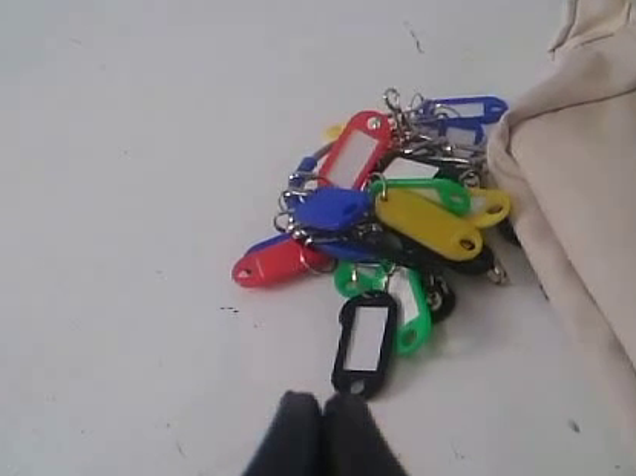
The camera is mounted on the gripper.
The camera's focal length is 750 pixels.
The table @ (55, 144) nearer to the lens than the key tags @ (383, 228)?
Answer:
no
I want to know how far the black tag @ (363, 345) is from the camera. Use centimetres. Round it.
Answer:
approximately 28 cm
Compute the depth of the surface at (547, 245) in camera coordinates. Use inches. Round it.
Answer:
approximately 11 in
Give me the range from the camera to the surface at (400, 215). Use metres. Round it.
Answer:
approximately 0.30 m
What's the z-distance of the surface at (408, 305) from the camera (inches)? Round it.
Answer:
approximately 11 in
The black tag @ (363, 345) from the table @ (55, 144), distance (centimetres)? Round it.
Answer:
approximately 25 cm
